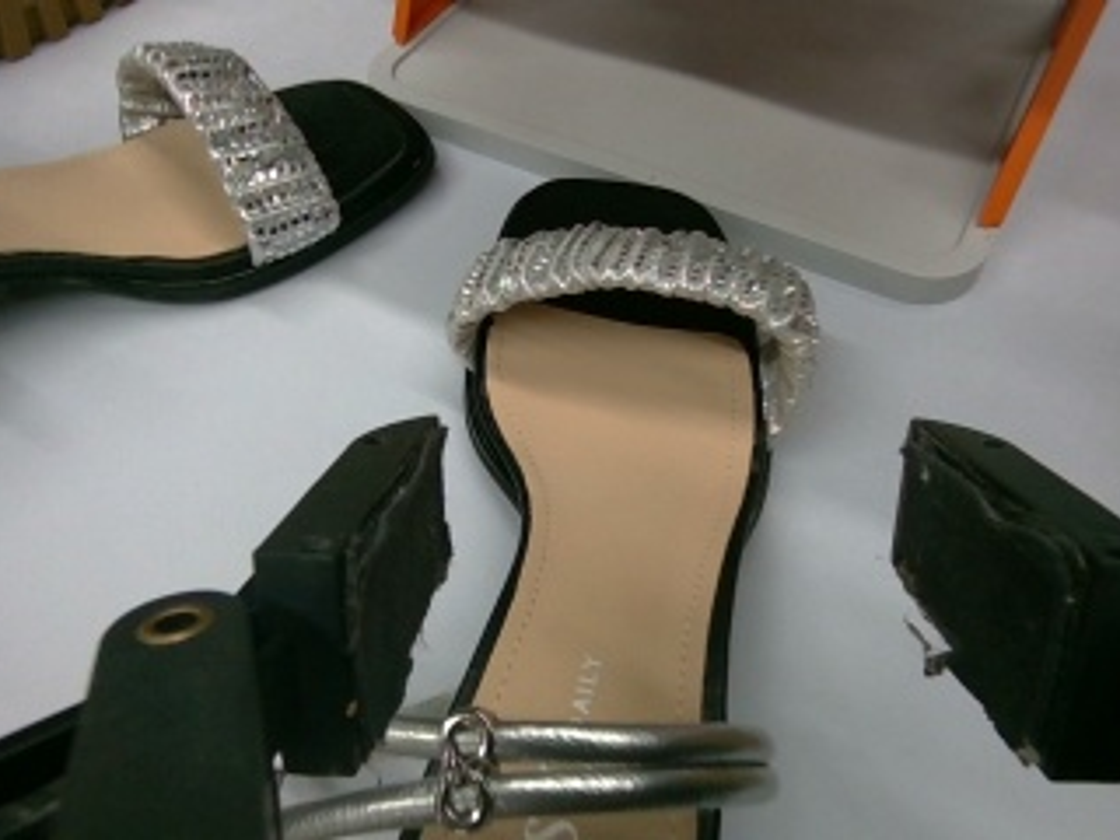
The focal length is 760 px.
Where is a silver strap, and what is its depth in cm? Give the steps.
Position in the image: (187, 78)
Edges: (135, 51), (323, 234)
Apparent size = sqrt((323 - 135)^2 + (234 - 51)^2) = 262 px
Physical size ≈ 8.6 cm
Depth = focal length * physical size / apparent size = 760 * 8.6 / 262 = 24.9 cm
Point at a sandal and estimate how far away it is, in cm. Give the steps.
Position in the image: (117, 218)
Edges: (141, 48), (151, 296)
Apparent size = sqrt((151 - 141)^2 + (296 - 48)^2) = 248 px
Physical size ≈ 8.1 cm
Depth = focal length * physical size / apparent size = 760 * 8.1 / 248 = 24.8 cm
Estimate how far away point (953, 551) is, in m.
0.085
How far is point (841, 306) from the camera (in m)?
0.240
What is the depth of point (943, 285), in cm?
23.3
